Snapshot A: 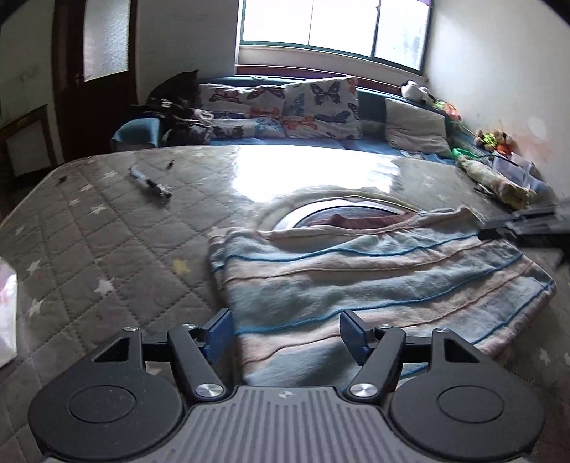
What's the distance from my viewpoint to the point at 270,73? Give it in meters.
Around 1.83m
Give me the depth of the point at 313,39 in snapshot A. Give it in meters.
Around 2.04m
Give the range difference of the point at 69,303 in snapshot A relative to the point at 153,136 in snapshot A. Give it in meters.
Around -0.93m
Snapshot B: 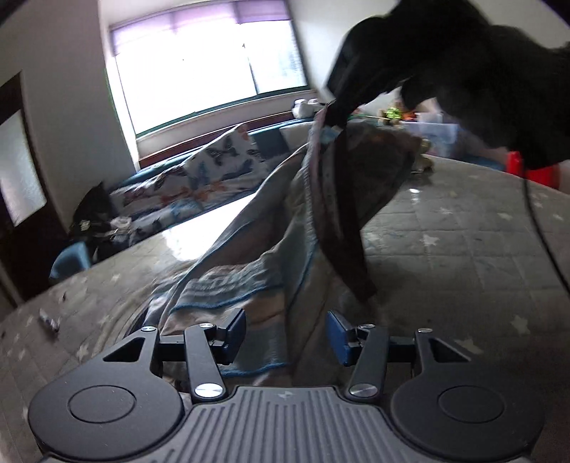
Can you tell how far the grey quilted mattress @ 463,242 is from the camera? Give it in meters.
Around 0.25m
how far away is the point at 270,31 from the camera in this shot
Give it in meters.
Around 2.30m
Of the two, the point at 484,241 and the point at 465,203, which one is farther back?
The point at 465,203
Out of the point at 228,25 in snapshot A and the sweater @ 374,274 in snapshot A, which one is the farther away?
The point at 228,25 in snapshot A
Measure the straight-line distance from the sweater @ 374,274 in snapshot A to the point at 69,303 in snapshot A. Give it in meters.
Around 0.29m
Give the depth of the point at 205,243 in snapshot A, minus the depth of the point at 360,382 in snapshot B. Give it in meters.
0.20m
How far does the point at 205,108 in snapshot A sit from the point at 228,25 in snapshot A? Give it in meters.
Around 0.70m
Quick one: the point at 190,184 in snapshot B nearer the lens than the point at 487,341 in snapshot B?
No
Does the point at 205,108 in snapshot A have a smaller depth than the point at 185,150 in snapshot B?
Yes
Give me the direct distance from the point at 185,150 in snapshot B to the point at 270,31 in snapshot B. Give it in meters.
Around 1.85m
